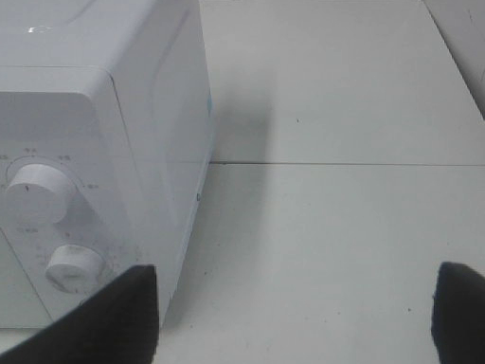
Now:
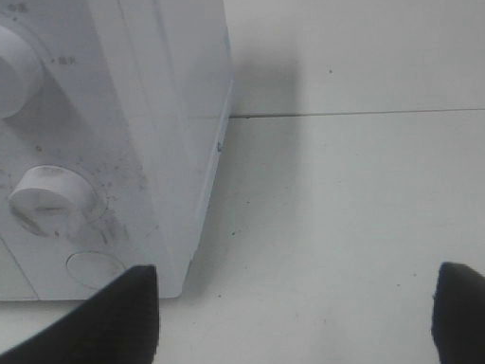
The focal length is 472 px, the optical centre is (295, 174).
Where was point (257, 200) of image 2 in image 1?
[226, 243]
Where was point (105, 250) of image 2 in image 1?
hidden
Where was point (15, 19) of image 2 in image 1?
[60, 164]
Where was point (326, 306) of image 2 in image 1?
[272, 337]
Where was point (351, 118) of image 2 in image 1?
[310, 168]
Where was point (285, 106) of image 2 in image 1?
[256, 154]
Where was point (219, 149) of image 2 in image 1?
[198, 199]
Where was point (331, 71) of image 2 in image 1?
[298, 120]
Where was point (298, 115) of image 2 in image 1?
[267, 163]
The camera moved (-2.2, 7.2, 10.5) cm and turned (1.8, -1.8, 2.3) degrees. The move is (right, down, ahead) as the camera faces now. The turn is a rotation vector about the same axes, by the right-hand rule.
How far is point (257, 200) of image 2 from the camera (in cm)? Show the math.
Same point in image 1: (226, 243)
Lens distortion: small
Corrected for the turn = (226, 243) rotated by (-1.8, 1.8, -2.3) degrees = (244, 260)
Parallax in y = 260 - 200 = 60 px
Pixels from centre = 260 - 174 = 86 px
Depth = (focal length * move down - pixels from centre * move ahead) / parallax = (472 * 7.2 - 86 * 10.5) / 60 = (3398.4 - 903) / 60 = 2495.4 / 60 = 41.6 cm
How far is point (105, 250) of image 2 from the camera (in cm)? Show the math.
Same point in image 1: hidden, so can't triangulate
Depth by eye ≈ 27.8 cm
